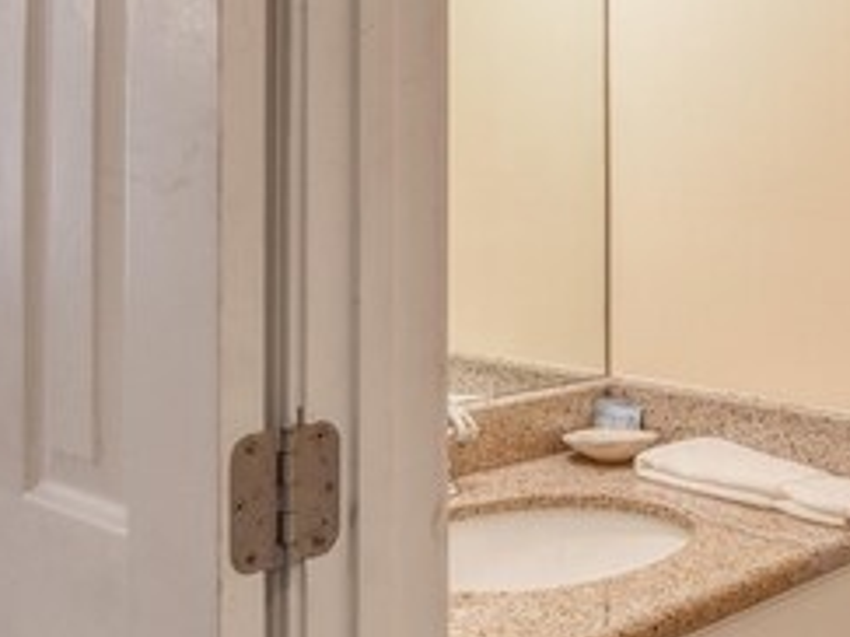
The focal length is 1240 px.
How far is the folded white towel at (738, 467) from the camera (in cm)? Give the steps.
Edge pixels: (642, 451), (804, 482)
Physical size: about 25.0 cm
Size in the image = sqrt((804 - 642)^2 + (482 - 451)^2) = 165 px
Distance from the camera = focal length * physical size / size in the image = 1240 * 25.0 / 165 = 187.9 cm
